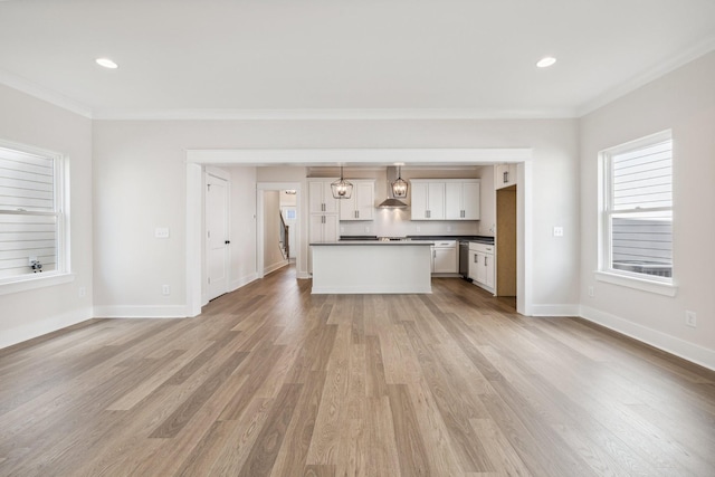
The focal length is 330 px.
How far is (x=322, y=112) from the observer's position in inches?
167

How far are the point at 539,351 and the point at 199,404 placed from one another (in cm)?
286

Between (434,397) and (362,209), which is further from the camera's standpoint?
(362,209)

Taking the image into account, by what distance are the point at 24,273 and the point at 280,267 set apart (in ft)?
21.4

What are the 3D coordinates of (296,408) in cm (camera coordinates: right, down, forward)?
(-38, 106, 210)

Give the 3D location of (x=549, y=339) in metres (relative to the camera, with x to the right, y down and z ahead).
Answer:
(1.97, 1.04, 3.45)

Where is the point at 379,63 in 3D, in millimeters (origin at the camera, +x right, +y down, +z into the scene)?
(197, -1585, 3025)

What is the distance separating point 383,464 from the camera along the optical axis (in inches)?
62.5

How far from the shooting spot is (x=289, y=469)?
1551 mm

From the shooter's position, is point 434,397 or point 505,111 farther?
point 505,111

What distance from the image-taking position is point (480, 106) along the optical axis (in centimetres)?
411

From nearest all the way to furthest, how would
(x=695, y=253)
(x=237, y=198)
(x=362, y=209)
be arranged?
(x=695, y=253) → (x=237, y=198) → (x=362, y=209)

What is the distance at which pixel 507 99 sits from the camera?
12.8 feet

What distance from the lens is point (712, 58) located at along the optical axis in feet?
8.86

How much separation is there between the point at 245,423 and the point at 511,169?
4.97 m

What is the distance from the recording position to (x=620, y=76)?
3340 mm

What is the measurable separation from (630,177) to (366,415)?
12.5 feet

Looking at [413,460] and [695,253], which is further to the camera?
[695,253]

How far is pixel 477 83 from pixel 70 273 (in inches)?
201

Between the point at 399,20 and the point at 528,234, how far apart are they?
122 inches

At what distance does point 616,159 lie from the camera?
388 centimetres

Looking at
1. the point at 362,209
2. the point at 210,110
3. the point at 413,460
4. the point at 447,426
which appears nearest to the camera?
the point at 413,460

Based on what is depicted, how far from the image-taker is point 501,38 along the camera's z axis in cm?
264
